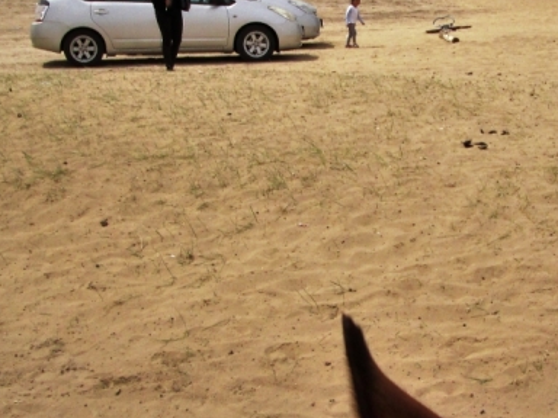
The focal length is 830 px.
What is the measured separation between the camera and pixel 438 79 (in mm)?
11181

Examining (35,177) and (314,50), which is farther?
(314,50)

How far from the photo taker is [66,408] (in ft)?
14.9

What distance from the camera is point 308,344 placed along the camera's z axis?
4933mm

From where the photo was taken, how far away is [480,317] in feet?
16.5

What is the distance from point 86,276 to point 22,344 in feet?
2.74

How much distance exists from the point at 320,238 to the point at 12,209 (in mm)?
2562

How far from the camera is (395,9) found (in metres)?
27.0

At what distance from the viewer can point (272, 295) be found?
5500 millimetres

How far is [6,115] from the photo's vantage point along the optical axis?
30.3 feet

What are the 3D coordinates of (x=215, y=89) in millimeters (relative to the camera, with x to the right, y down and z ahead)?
(-771, -1497, 10573)

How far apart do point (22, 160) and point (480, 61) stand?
311 inches

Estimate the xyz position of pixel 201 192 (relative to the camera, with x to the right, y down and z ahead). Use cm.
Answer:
(-63, -14, 704)

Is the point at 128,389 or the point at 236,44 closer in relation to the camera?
the point at 128,389

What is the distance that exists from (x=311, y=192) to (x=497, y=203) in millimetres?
1533

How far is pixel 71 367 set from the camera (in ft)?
16.2

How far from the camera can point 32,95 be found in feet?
33.4

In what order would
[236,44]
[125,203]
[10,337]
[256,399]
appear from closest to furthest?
[256,399], [10,337], [125,203], [236,44]

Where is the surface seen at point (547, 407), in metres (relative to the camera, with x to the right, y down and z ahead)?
(1.38, 1.03, 4.16)

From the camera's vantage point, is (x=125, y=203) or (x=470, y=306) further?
(x=125, y=203)

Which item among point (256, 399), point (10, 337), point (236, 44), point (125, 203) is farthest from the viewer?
point (236, 44)

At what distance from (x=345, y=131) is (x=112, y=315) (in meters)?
3.69

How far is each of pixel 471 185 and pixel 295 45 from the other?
8.82m
